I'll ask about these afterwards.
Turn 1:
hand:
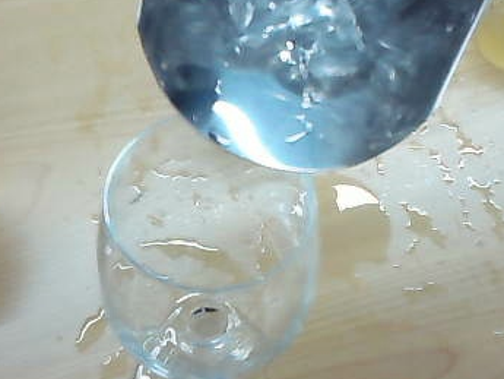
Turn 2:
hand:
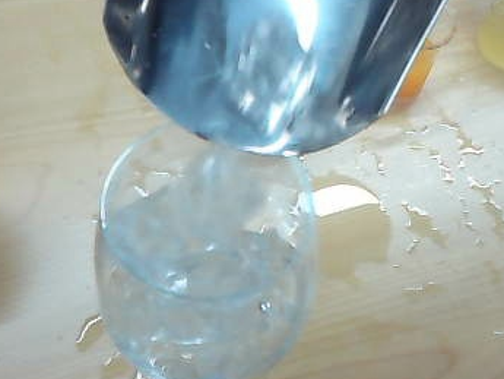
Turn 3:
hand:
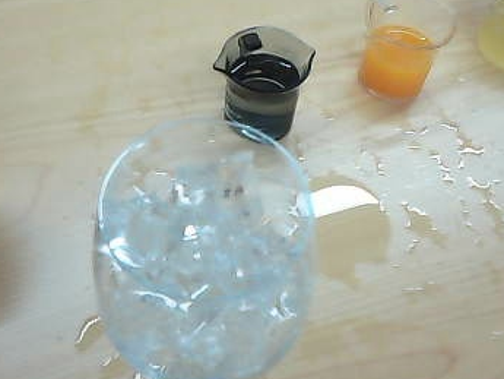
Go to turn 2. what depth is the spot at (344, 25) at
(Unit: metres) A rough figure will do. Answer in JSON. {"estimate_m": 0.21}
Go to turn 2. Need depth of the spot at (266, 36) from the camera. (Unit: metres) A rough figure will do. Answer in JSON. {"estimate_m": 0.21}
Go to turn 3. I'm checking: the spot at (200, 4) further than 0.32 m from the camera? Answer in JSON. {"estimate": true}
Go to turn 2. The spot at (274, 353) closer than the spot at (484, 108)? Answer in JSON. {"estimate": true}
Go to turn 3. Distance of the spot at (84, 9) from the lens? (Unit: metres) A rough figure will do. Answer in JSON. {"estimate_m": 0.52}
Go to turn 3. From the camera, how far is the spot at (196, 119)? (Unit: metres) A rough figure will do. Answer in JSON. {"estimate_m": 0.43}
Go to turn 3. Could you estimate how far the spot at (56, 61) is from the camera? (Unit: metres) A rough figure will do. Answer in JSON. {"estimate_m": 0.49}
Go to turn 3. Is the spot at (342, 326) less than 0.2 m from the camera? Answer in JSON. {"estimate": false}
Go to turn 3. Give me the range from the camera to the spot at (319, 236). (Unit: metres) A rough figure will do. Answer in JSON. {"estimate_m": 0.43}
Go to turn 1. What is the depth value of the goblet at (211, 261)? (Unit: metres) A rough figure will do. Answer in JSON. {"estimate_m": 0.41}
